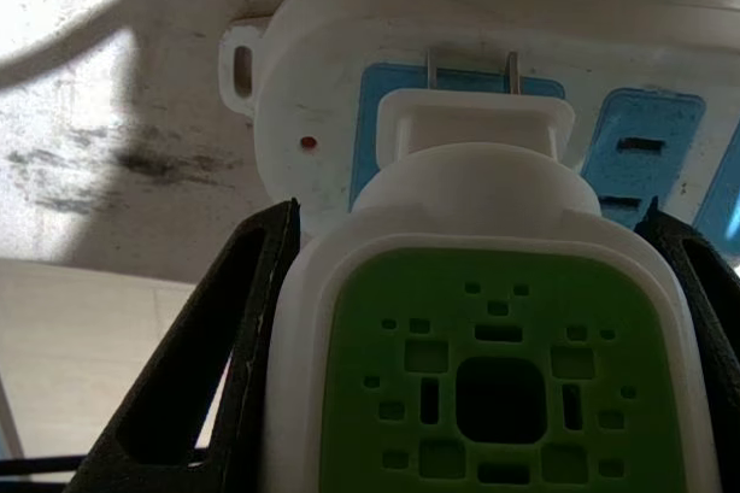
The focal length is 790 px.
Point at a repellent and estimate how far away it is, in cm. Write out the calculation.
Position in the image: (500, 418)
Endpoints: (268, 367), (700, 367)
Size in pixels = 700 - 268 = 432 px
True size ≈ 4.8 cm
Depth = focal length * true size / size in pixels = 790 * 4.8 / 432 = 8.8 cm
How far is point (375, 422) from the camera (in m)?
0.080
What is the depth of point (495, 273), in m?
0.089
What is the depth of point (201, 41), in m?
0.166
